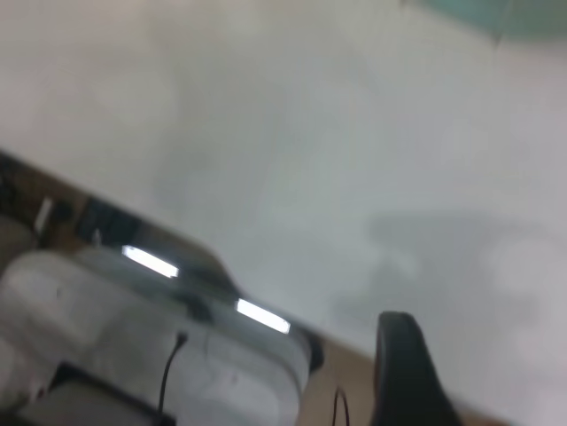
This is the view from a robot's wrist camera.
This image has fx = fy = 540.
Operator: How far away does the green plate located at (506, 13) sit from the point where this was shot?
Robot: 44.7 cm
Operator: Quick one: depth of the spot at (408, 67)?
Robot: 45.7 cm
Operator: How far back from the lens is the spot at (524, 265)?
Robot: 44.0 cm
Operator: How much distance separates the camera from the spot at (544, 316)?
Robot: 43.8 cm
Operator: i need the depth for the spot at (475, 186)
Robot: 44.7 cm
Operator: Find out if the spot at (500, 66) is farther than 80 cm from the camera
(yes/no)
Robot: no
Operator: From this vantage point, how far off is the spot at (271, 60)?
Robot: 47.2 cm
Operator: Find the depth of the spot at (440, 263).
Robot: 44.9 cm
